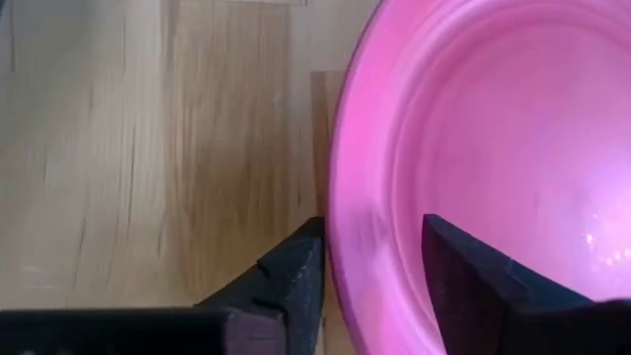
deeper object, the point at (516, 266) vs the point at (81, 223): the point at (81, 223)
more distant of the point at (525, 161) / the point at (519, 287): the point at (525, 161)
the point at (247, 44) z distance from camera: 11.6 centimeters
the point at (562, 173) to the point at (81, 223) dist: 15.6 centimeters
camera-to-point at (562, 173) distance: 12.7 centimeters
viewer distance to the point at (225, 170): 11.4 centimeters
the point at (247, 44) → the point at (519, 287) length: 9.9 centimeters
